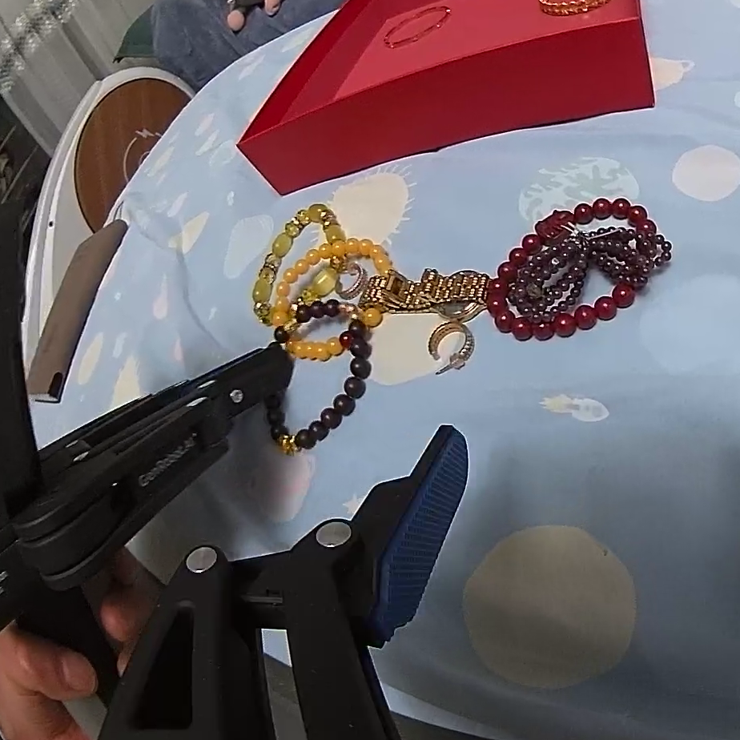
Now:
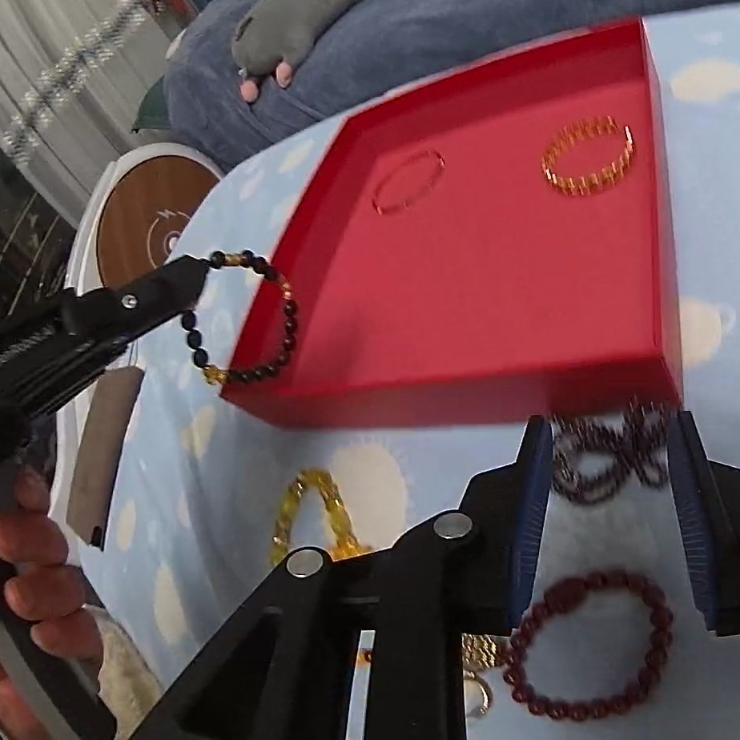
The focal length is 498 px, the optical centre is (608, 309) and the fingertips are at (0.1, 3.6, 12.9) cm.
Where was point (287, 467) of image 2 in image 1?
[283, 218]
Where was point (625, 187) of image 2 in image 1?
[607, 6]
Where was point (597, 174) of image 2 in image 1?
[585, 0]
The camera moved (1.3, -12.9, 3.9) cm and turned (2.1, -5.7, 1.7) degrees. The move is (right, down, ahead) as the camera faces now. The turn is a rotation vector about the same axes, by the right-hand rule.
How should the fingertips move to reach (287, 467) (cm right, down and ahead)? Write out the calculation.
Match in image 1: (283, 218)
Lens distortion: too large to triangulate
Depth by eye ≈ 23.0 cm
Right of the camera ≈ -18.3 cm
Down from the camera ≈ 9.0 cm
From the fingertips = (right, down, depth) − fingertips = (-18.3, 9.0, 23.0) − (0.1, 3.6, 12.9) = (-18.4, 5.4, 10.1) cm
Between the fingers? no
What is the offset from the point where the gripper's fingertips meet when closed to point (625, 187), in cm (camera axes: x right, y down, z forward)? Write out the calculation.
Match in image 1: (607, 6)
Lens distortion: too large to triangulate
Depth by eye ≈ 26.3 cm
Right of the camera ≈ 0.9 cm
Down from the camera ≈ -6.6 cm
From the fingertips = (right, down, depth) − fingertips = (0.9, -6.6, 26.3) − (0.1, 3.6, 12.9) = (0.8, -10.2, 13.4) cm
Between the fingers? no
